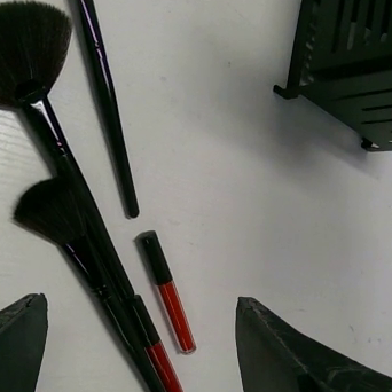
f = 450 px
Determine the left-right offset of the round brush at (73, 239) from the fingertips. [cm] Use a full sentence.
Compared with the fingertips, the round brush at (73, 239) sits off to the side by 4.5 centimetres to the left.

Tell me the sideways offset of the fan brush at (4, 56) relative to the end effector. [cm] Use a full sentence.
The lateral move that lines the hand up with the fan brush at (4, 56) is 7.4 centimetres to the left.

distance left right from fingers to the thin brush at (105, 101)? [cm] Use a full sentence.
The left/right displacement of the thin brush at (105, 101) relative to the tool tip is 2.7 centimetres to the left.

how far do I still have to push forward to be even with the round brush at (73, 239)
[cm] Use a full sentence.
Along the tool axis, the round brush at (73, 239) sits beyond the tool tip by 9.8 centimetres.

